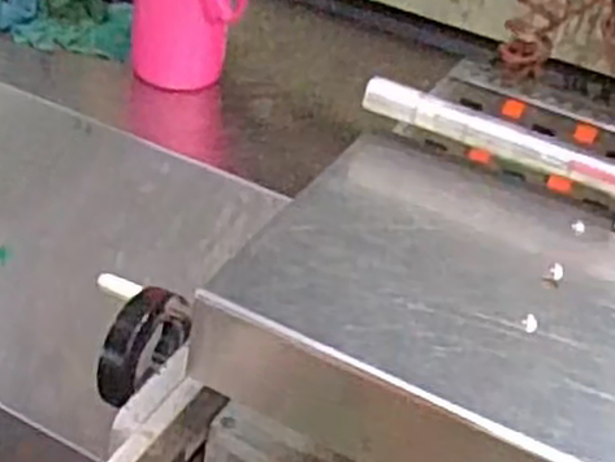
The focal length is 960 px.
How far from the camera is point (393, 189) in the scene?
0.90 meters

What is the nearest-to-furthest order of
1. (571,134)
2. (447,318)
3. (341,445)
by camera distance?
1. (447,318)
2. (341,445)
3. (571,134)

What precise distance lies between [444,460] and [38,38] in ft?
2.59

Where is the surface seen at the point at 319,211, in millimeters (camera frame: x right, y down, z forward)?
(10, -17, 814)

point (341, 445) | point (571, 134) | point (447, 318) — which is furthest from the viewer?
point (571, 134)

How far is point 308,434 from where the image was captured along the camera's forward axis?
2.753 ft

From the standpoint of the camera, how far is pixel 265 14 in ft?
4.79

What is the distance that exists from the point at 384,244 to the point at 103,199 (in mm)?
445

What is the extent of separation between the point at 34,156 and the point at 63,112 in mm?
66

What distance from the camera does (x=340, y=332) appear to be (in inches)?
27.16

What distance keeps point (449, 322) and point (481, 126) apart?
23.3 cm

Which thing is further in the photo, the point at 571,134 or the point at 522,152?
the point at 571,134

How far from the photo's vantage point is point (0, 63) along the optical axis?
4.017 feet

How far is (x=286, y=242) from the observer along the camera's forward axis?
0.76m

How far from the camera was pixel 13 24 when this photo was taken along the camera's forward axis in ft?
4.11

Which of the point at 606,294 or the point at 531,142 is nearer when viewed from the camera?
the point at 606,294

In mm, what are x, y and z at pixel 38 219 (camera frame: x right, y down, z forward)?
(-322, -14, 1135)

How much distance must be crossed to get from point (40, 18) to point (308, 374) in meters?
0.69

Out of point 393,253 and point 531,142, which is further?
point 531,142

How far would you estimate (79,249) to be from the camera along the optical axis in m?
1.11

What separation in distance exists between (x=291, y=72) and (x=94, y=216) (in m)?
0.43

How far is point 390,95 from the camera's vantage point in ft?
2.94

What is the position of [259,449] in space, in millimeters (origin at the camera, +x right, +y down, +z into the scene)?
(-42, 190, 842)
